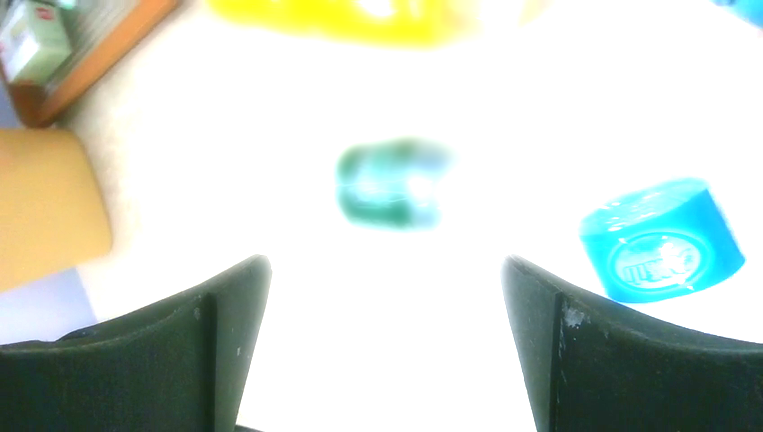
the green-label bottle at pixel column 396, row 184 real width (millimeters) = 61
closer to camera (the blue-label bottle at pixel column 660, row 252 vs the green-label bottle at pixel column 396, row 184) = blue-label bottle
